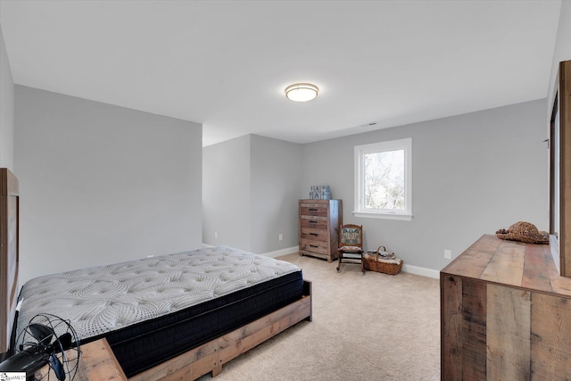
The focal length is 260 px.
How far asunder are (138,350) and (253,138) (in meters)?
3.84

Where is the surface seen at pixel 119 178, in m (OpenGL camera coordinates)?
(-2.09, 0.15, -3.24)

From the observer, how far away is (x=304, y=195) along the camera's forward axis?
5.65 m

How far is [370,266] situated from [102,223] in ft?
12.5

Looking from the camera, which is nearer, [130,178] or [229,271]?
[229,271]

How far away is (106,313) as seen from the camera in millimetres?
1464

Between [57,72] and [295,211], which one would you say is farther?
[295,211]

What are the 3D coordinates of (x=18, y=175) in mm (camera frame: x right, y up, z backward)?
(-2684, 152, -2572)

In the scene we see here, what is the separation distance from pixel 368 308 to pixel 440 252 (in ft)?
5.57

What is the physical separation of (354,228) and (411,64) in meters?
2.88

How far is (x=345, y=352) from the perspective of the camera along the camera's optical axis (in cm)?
206

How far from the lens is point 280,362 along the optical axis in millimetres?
1925

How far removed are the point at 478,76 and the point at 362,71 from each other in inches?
44.2

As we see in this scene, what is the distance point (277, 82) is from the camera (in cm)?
254

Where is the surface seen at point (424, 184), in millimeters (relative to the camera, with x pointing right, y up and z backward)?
(2134, 96, -3939)

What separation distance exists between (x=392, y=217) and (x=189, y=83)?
11.7 ft

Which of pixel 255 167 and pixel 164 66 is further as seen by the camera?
pixel 255 167

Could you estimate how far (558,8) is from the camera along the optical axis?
60.0 inches

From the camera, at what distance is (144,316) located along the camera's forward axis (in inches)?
59.0

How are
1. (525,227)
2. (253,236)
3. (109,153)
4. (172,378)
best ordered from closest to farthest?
(172,378) < (525,227) < (109,153) < (253,236)

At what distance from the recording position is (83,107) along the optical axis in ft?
9.77

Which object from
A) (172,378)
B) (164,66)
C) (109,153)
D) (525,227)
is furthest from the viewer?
(109,153)

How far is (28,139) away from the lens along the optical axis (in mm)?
2652
